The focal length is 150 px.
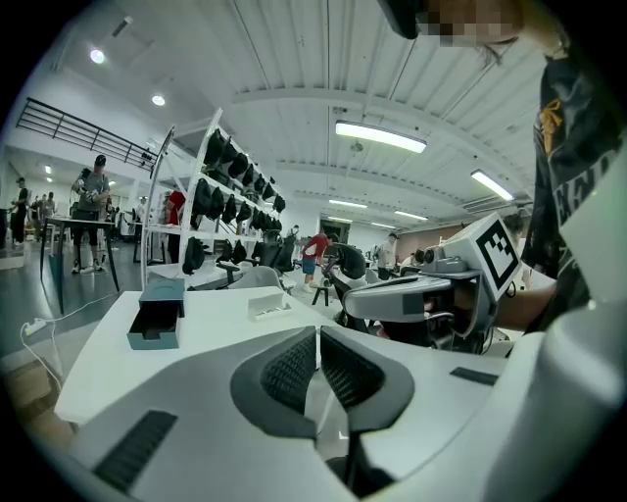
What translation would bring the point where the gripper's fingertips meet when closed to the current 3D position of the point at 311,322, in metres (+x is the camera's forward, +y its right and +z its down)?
(0.451, -0.032, 0.218)

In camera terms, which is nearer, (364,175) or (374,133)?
(374,133)

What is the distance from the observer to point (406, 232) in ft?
15.203

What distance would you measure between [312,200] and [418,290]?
4955 mm

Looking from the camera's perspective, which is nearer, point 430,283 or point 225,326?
point 430,283

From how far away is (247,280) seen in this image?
49.49 inches

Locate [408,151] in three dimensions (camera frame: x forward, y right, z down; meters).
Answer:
(2.062, 1.596, -1.803)

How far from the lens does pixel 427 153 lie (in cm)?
192.6

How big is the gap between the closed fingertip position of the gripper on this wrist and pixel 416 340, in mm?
115

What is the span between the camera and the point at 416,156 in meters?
2.109

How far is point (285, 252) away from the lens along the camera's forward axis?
3585 mm

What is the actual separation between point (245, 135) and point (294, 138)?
96.1cm

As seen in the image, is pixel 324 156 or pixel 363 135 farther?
pixel 324 156

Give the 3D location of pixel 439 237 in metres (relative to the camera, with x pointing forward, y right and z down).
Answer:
(4.082, 4.033, -0.539)

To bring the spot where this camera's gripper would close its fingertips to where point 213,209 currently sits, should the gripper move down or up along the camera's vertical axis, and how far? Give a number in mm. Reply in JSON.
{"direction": "up", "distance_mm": 399}

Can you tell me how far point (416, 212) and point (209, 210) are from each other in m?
5.521

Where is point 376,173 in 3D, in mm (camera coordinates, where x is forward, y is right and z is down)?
(3097, 1397, -1902)

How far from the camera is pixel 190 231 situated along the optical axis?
851mm

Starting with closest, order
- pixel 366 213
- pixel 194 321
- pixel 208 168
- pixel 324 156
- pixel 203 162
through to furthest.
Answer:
1. pixel 194 321
2. pixel 203 162
3. pixel 208 168
4. pixel 324 156
5. pixel 366 213

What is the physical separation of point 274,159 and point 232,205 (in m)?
2.666

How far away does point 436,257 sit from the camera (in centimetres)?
15.5

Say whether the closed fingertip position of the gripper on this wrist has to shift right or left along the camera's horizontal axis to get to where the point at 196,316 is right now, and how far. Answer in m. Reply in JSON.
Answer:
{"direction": "left", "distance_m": 0.429}

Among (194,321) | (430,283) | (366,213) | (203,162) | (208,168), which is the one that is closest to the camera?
(430,283)

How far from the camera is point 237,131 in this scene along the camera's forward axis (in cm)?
209.8

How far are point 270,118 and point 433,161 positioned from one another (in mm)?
2922

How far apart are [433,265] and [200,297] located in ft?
2.597

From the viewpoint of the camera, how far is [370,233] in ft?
15.609
